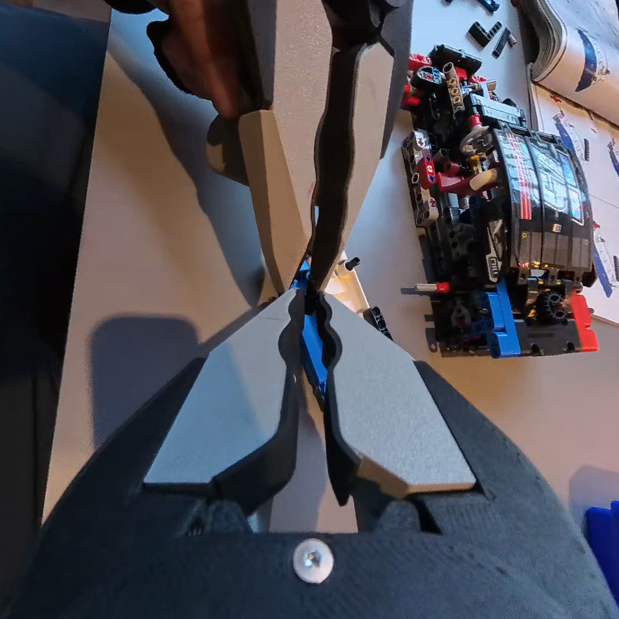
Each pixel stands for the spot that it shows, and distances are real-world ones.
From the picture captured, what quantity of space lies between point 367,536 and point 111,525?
0.141ft

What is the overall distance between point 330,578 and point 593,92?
0.505 m

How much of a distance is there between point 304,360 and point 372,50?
14.2 cm

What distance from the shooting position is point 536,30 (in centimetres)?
37.1

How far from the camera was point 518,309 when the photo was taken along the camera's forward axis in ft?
0.665

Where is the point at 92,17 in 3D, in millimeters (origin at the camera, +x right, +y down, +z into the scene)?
(-608, -817, 1007)

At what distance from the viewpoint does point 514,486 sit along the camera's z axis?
62mm

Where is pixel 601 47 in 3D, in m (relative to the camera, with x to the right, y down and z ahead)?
(0.296, -0.263, 0.356)

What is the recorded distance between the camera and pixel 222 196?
0.675ft

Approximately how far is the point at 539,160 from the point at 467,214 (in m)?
0.052

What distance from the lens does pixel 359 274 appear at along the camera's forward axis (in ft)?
0.739

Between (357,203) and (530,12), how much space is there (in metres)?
0.425

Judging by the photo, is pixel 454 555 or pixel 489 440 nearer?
pixel 454 555

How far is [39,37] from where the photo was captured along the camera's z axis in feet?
1.031

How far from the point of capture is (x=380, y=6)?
0.136m

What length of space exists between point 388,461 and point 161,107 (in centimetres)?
23.0

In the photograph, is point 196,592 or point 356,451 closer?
point 196,592

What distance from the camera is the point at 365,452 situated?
6.8cm

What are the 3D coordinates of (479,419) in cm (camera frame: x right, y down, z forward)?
(3.9, 2.6, 7.6)

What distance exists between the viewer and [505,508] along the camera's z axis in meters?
0.058
